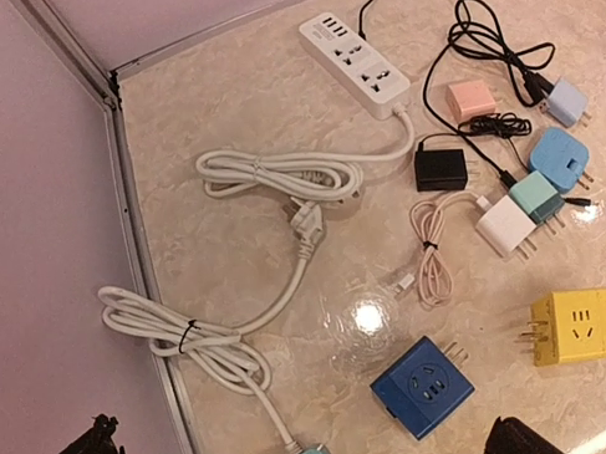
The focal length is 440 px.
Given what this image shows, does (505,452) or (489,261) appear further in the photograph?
(489,261)

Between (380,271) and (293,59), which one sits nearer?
(380,271)

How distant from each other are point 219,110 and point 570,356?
44.6 cm

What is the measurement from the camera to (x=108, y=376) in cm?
34.8

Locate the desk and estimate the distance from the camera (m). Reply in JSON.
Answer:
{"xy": [234, 97], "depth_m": 0.508}

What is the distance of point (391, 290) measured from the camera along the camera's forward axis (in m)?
0.395

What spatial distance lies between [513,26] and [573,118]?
16.7cm

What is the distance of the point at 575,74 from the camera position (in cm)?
44.7

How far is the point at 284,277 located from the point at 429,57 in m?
0.310

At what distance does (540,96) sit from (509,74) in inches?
2.13

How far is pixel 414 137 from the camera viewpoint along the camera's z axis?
0.449 m

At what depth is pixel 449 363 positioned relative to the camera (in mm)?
309

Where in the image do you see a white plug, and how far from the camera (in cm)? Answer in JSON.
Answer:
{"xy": [306, 224], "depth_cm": 40.7}

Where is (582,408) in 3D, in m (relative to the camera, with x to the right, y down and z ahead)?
(0.257, 0.164, 0.322)

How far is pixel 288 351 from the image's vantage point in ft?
1.285

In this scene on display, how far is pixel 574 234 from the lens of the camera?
382 mm

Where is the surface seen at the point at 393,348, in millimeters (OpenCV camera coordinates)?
(81, 108, 376)

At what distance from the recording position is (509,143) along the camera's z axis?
1.406 ft

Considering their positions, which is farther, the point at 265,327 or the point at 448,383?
the point at 265,327
